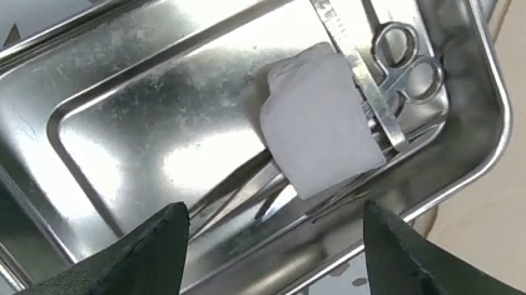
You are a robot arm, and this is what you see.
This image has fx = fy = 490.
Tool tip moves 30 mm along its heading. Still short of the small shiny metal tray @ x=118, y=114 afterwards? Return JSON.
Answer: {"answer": true}
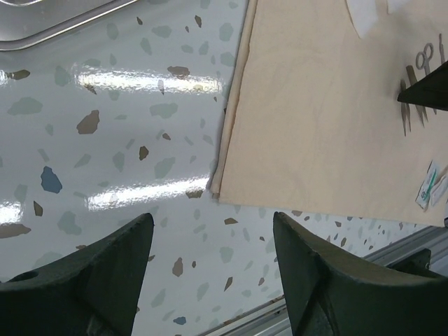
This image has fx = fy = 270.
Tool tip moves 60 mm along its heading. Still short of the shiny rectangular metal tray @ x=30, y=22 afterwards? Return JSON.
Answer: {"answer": true}
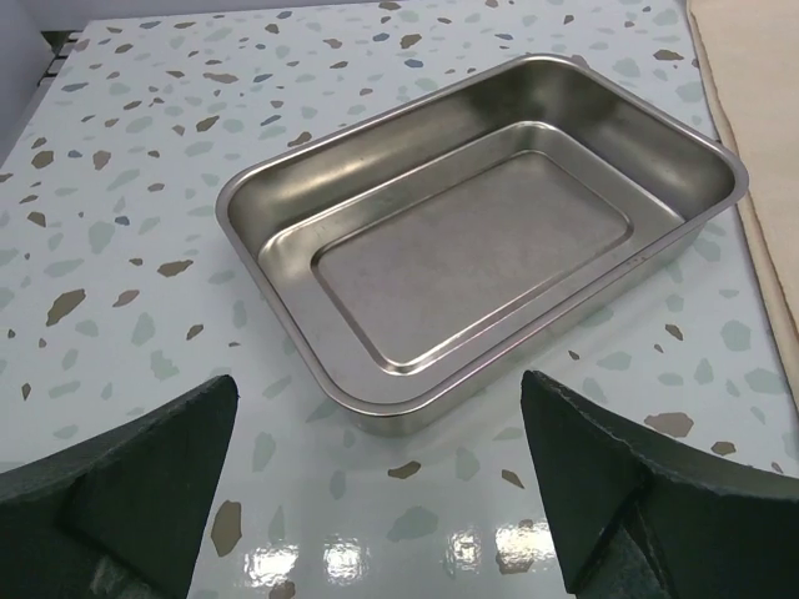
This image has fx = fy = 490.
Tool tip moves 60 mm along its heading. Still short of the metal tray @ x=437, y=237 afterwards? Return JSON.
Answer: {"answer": true}
